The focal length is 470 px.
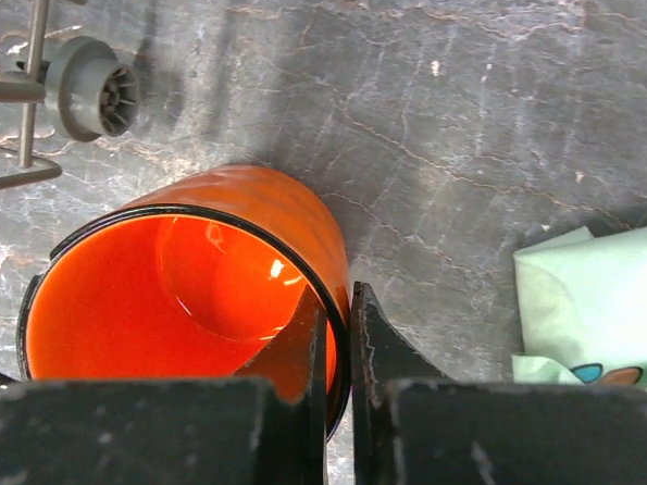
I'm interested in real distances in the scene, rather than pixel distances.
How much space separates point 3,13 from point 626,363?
0.281 m

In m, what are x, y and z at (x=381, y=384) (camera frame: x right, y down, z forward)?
(0.009, 0.022, 0.073)

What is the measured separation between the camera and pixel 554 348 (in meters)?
0.181

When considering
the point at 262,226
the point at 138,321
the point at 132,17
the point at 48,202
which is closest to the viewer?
the point at 262,226

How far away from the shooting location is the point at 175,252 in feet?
0.587

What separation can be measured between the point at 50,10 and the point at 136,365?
0.143m

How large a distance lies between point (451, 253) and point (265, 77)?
0.105m

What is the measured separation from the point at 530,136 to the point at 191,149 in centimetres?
13.7

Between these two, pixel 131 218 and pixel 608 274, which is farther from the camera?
pixel 608 274

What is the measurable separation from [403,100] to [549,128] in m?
0.059

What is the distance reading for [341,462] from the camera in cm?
23.4

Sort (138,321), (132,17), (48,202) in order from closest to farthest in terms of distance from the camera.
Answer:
(138,321) < (132,17) < (48,202)

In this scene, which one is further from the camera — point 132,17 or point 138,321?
point 132,17

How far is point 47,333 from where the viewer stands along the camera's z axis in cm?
12.9

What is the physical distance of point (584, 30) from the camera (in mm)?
169

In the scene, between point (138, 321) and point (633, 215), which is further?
point (633, 215)

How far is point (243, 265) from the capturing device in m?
0.187

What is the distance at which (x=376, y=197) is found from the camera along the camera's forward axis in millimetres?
195

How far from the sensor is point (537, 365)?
18.0 cm

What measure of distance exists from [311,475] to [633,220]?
183 millimetres

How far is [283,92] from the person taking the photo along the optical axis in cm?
18.7

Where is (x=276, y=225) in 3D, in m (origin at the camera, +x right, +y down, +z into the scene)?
(-0.012, -0.004, 0.120)

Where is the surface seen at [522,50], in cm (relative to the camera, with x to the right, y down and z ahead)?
(7.5, -7.3, 17.3)
